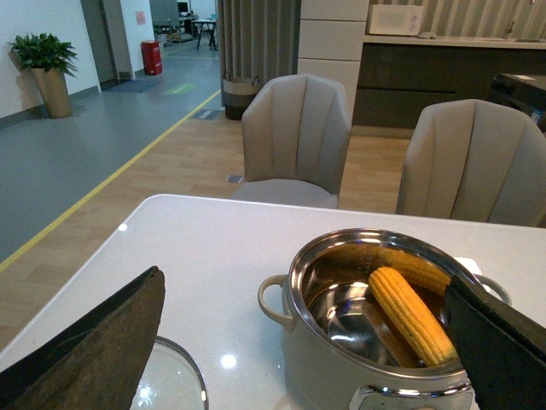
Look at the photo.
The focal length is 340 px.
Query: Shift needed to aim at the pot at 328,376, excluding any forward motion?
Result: right 1.9 inches, down 10.0 inches
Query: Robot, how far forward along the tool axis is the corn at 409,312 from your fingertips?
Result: 9.1 inches
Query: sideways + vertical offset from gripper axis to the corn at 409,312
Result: right 6.5 inches, down 10.2 inches
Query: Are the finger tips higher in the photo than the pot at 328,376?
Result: yes
